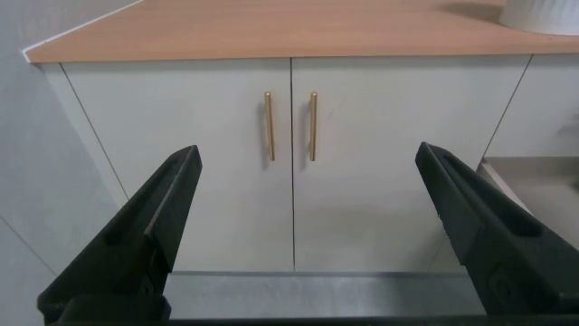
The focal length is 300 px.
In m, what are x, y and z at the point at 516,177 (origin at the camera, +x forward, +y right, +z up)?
(0.651, 0.521, -0.017)

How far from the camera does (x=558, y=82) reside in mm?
495

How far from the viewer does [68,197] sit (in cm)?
55.2

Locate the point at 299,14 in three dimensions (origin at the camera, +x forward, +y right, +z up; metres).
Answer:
(0.659, 0.028, 0.356)

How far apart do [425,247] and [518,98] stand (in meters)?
0.43

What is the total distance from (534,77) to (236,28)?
0.54 metres

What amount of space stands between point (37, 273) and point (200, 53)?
46.4 cm

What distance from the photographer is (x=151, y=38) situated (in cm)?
51.0

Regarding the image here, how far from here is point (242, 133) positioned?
0.56 meters

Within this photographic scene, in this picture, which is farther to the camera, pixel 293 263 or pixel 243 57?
pixel 293 263

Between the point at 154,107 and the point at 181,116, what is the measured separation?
0.163ft

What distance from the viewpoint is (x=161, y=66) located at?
48.1 centimetres

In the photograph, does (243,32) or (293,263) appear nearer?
(243,32)

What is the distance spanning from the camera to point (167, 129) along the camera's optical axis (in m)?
0.56

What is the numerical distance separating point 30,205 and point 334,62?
555mm

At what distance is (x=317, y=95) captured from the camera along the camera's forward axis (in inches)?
19.14

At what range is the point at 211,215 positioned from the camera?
27.79 inches

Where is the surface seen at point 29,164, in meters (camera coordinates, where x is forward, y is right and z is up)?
(0.473, -0.427, 0.010)

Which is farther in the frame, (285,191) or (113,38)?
(285,191)

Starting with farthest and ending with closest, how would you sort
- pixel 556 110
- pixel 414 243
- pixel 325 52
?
pixel 414 243 → pixel 556 110 → pixel 325 52

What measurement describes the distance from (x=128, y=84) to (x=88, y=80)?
0.07m

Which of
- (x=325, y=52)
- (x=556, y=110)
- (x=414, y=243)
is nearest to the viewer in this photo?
(x=325, y=52)

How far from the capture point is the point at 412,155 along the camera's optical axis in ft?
1.93
